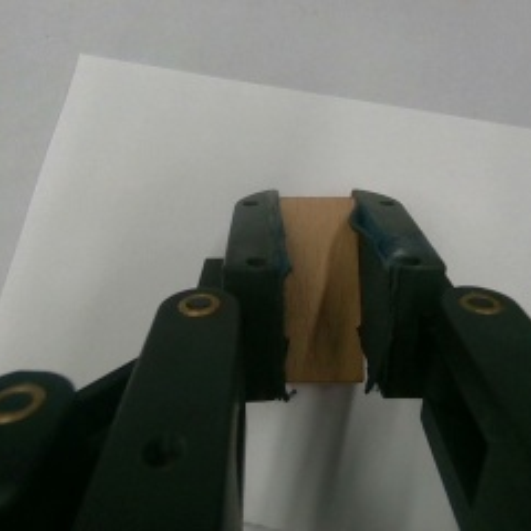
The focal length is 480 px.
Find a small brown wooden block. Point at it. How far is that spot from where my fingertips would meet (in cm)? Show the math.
Where the fingertips would meet: pixel (311, 245), depth ≈ 10.8 cm
Small brown wooden block: pixel (319, 286), depth ≈ 10.1 cm
Forward = object depth - fingertip depth = 10.1 - 10.8 = -0.7 cm
Right of the fingertips ≈ 0.1 cm
Down from the fingertips ≈ 0.9 cm
Distance = √(forward² + right² + down²) = √((-0.7)² + 0.1² + 0.9²) = 1.1 cm
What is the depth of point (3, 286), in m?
0.114
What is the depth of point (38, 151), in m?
0.122
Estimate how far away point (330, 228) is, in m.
0.104
